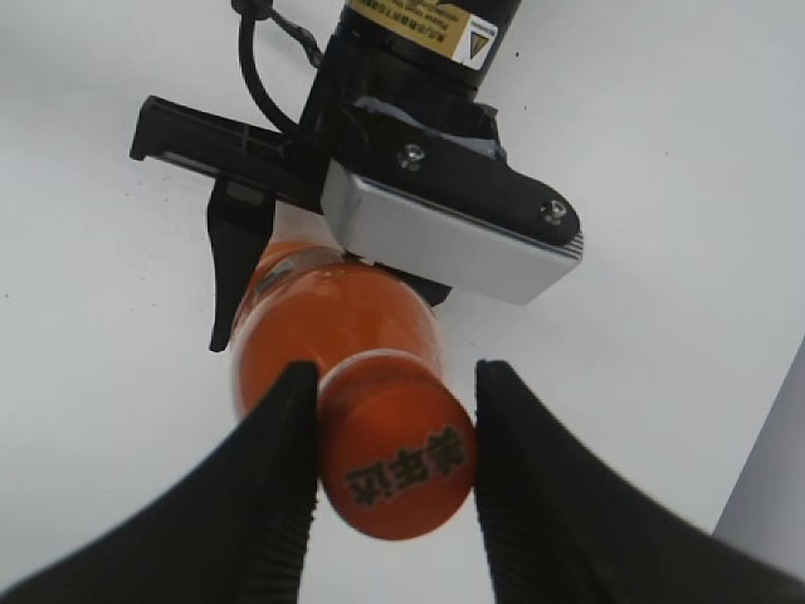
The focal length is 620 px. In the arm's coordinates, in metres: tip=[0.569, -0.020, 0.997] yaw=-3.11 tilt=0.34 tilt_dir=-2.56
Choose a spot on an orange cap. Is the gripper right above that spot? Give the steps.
Orange cap: pixel (395, 461)
Where the gripper would land: (399, 409)
Offset right in the picture ≈ -0.005 m
Offset up in the picture ≈ -0.003 m
Picture right, in the arm's axes = (cos(yaw), sin(yaw)) = (cos(-3.11), sin(-3.11)) = (-1.000, -0.032)
Picture up, in the arm's axes = (-sin(yaw), cos(yaw)) = (0.032, -1.000)
Move = offset right × picture right + offset up × picture up = -0.005 × (-1.000, -0.032) + (-0.003) × (0.032, -1.000) = (0.005, 0.003) m
Target = tip + move = (0.569, -0.020) + (0.005, 0.003) = (0.574, -0.017) m
Distance to move = √(0.005² + 0.003²) = 0.006 m
Lined up (within 0.02 m)? 0.006 < 0.02, so yes
